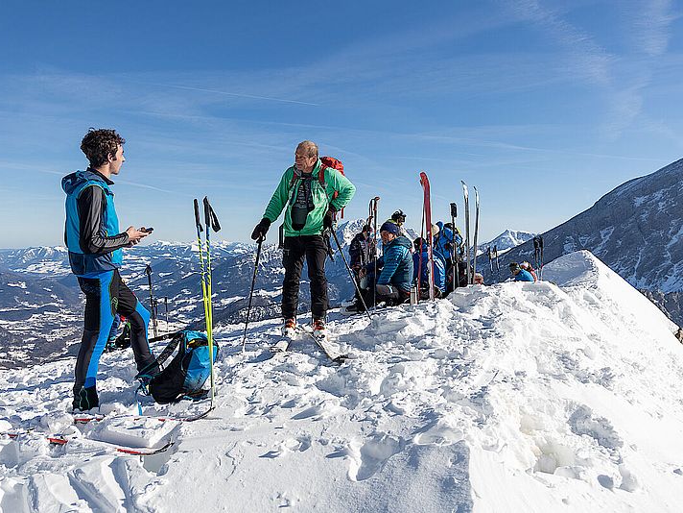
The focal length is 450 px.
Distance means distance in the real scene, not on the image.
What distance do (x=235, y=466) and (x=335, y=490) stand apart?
85 centimetres

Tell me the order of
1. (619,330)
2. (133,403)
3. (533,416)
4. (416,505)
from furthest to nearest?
(619,330) → (133,403) → (533,416) → (416,505)

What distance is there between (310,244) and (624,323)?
7.37 metres

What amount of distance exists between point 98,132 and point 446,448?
4469 millimetres

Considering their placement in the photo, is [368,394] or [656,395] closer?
[368,394]

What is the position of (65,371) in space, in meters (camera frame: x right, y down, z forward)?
(-4.60, 1.91, 7.52)

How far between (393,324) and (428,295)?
445cm

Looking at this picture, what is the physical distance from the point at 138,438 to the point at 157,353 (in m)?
4.70

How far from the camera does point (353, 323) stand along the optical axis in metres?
7.94

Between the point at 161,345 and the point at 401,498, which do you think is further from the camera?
the point at 161,345

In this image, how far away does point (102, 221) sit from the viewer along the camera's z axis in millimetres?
4480

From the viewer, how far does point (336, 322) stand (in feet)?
27.1

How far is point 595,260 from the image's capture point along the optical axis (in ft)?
48.1

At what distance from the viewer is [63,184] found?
176 inches

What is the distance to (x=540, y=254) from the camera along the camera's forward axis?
1635cm

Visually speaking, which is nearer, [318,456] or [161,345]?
[318,456]

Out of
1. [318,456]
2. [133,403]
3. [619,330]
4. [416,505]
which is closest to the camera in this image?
[416,505]

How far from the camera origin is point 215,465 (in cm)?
351

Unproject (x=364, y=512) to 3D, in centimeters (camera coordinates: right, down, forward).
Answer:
(15, 167, 292)

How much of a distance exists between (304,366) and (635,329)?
776 centimetres

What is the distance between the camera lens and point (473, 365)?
5351 mm

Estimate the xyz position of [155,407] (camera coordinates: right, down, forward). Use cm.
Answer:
(-203, 166, 493)

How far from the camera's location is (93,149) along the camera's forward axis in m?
4.59
